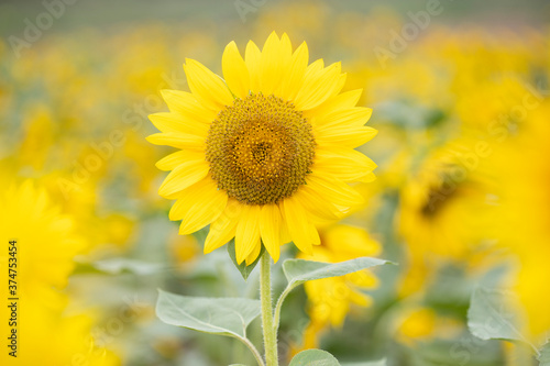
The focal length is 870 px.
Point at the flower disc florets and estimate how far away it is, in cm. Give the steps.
Location: (260, 150)
Edges: (243, 202), (276, 97)
Apparent span = √((276 - 243)² + (202 - 97)²) = 110 px
Real span ≈ 7.5 cm
Depth = focal length · real span / apparent span = 870 · 7.5 / 110 = 59.3 cm
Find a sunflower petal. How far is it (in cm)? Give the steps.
Location: (343, 164)
Edges: (315, 161), (374, 168)
Apparent span = √((374 - 315)² + (168 - 161)²) = 59 px
Real span ≈ 4.0 cm
Depth = focal length · real span / apparent span = 870 · 4.0 / 59 = 59.0 cm
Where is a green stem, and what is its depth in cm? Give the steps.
Location: (279, 306)
Edges: (275, 333), (288, 286)
Apparent span = √((288 - 275)² + (333 - 286)²) = 49 px
Real span ≈ 3.2 cm
Depth = focal length · real span / apparent span = 870 · 3.2 / 49 = 56.8 cm
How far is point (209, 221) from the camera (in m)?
0.584
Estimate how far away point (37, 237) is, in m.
0.682
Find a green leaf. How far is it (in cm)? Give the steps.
Location: (319, 273)
Edges: (281, 294), (393, 263)
Apparent span = √((393 - 281)² + (294 - 263)²) = 116 px
Real span ≈ 7.7 cm
Depth = focal length · real span / apparent span = 870 · 7.7 / 116 = 57.8 cm
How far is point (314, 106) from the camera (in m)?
0.589
